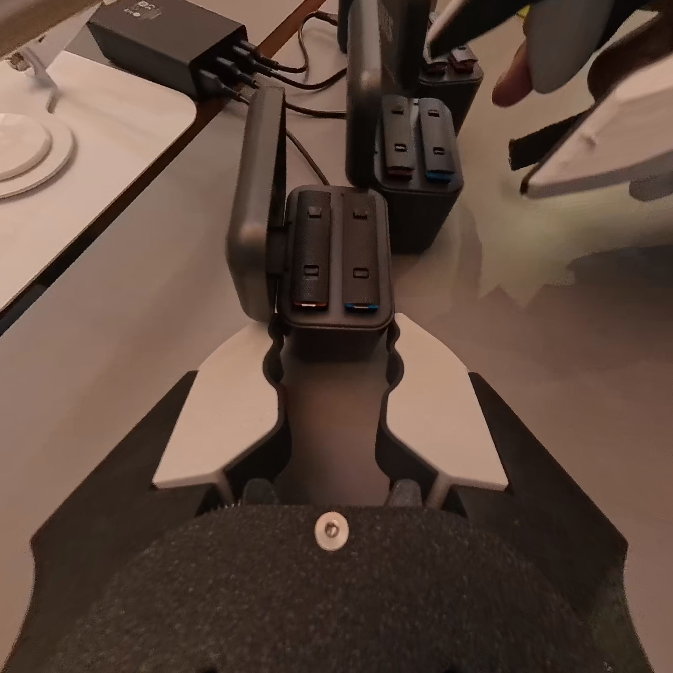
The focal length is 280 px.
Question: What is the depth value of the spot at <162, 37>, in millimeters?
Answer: Close to 212mm.

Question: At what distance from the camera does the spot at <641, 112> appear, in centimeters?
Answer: Estimated at 6.1cm.

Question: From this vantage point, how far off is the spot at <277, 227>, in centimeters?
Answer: It's roughly 10.0cm from the lens.

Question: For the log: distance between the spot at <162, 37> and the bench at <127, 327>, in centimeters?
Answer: Just about 22.7cm.

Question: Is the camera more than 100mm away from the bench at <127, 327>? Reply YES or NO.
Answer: YES.

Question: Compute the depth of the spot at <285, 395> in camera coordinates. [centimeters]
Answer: 14.7cm.

